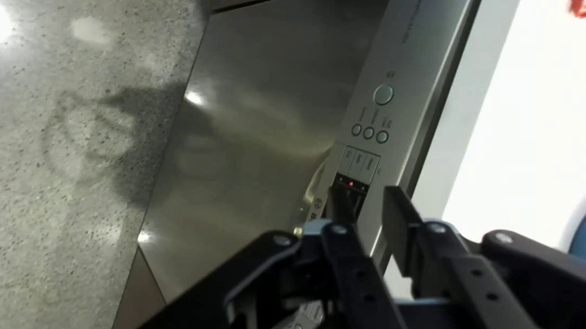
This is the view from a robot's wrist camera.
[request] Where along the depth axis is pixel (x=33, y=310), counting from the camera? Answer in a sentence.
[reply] Measured from the camera, pixel (x=33, y=310) is 38.3 in away.
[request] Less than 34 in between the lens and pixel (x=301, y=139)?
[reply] Yes
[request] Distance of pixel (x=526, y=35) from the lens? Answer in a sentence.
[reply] From where the picture was taken, pixel (x=526, y=35) is about 13.0 in away.
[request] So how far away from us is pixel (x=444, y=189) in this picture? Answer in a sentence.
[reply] Looking through the camera, pixel (x=444, y=189) is about 13.2 in away.
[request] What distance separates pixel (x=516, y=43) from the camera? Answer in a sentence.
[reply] The camera sees pixel (x=516, y=43) at a depth of 12.9 in.
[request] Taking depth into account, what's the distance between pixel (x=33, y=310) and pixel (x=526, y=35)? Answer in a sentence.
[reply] The Euclidean distance from pixel (x=33, y=310) to pixel (x=526, y=35) measures 45.1 in.
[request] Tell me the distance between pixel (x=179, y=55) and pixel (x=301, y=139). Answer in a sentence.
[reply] In the real scene, pixel (x=179, y=55) and pixel (x=301, y=139) are separated by 24.9 in, point to point.
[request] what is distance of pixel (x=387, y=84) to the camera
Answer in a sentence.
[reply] Seen from the camera, pixel (x=387, y=84) lies at a depth of 15.5 in.
